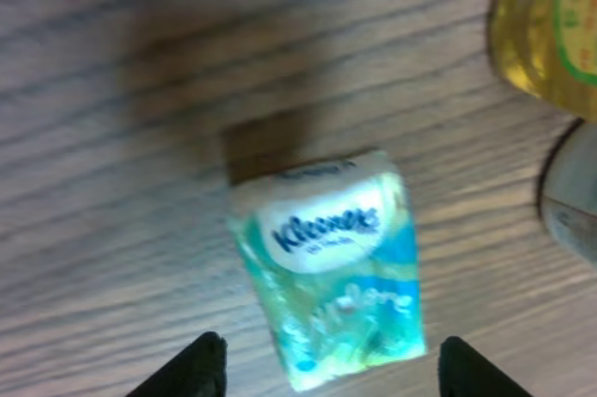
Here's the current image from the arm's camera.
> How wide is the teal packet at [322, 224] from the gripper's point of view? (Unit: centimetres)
5.0 centimetres
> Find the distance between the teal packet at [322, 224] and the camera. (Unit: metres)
0.108 metres
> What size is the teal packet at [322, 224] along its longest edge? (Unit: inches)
2.8 inches
